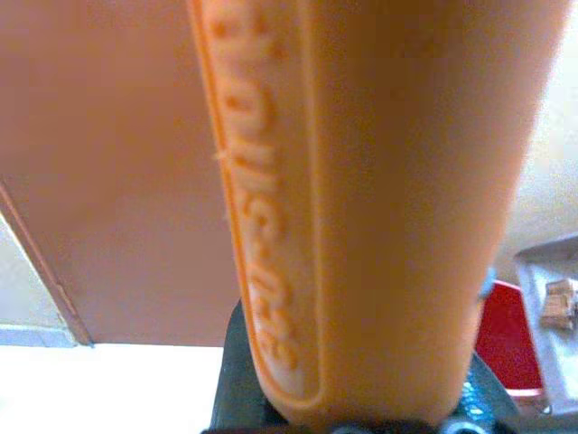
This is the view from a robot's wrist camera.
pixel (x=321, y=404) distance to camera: 6.5 cm
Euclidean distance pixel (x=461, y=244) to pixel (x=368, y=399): 3.2 cm
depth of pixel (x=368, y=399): 6.3 cm
